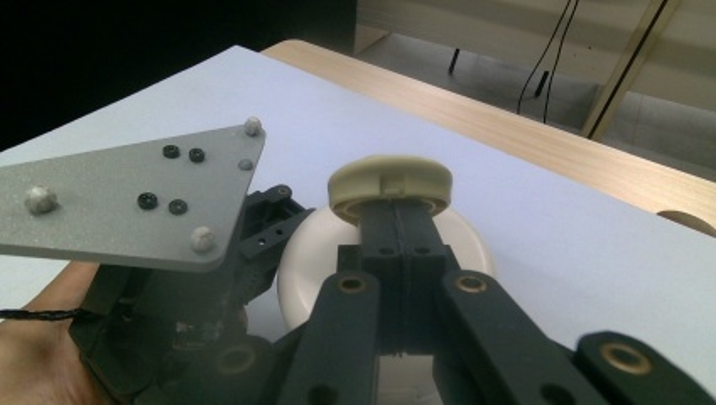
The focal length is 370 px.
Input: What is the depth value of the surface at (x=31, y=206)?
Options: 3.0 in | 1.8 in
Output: 3.0 in
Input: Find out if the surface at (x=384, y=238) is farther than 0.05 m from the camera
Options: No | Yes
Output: Yes
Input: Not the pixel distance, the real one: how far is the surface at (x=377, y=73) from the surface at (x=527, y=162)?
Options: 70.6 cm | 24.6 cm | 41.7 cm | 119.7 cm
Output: 24.6 cm
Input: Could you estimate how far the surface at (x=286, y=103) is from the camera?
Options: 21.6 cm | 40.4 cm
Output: 40.4 cm
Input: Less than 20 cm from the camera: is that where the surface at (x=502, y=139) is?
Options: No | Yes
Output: No
